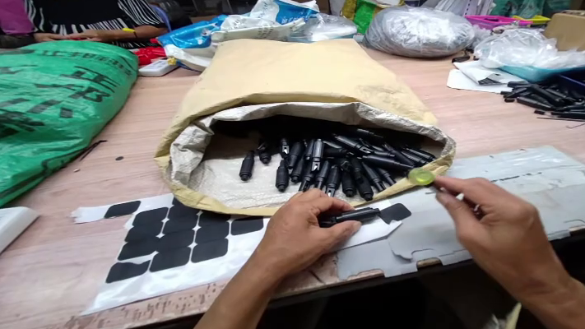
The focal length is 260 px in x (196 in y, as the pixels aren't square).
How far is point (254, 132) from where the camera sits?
533 millimetres

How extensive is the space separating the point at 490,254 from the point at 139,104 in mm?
828

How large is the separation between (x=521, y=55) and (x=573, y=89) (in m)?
0.170

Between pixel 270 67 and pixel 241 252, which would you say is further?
pixel 270 67

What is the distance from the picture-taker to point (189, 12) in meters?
3.174

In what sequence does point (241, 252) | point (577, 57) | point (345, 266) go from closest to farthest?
1. point (345, 266)
2. point (241, 252)
3. point (577, 57)

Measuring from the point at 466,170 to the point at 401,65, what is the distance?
0.593m

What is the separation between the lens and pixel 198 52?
791mm

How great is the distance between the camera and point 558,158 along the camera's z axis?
0.354 meters

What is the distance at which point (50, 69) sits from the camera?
63.7cm

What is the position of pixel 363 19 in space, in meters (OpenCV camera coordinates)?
(0.318, -0.898, 1.029)

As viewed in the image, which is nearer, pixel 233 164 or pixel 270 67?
pixel 233 164

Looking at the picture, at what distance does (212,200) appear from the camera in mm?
384

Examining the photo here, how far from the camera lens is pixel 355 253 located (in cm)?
31.1

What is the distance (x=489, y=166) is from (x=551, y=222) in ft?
0.403

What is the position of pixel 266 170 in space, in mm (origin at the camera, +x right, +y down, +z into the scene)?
(-39, 10, 448)

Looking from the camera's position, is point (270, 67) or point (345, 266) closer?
point (345, 266)

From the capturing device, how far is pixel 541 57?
49.6 centimetres

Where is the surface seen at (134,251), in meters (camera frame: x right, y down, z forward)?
(-0.179, 0.130, 0.380)

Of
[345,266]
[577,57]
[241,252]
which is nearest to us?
[345,266]

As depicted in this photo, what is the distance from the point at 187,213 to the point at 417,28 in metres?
0.910

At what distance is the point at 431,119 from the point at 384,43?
583 millimetres

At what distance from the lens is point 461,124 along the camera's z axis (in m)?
0.464
